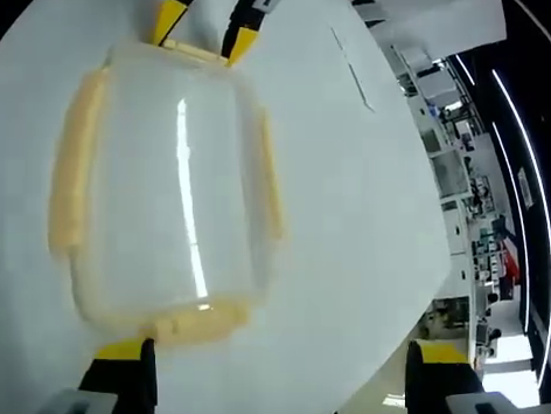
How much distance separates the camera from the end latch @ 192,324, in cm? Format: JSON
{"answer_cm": 12.9}
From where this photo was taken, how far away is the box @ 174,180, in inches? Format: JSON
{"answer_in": 5.8}
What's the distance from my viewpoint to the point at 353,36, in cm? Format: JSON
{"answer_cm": 64.9}
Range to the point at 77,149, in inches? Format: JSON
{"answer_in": 4.0}
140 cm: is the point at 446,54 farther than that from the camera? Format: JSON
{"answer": true}
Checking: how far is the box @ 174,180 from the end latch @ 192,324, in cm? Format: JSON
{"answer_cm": 8.9}
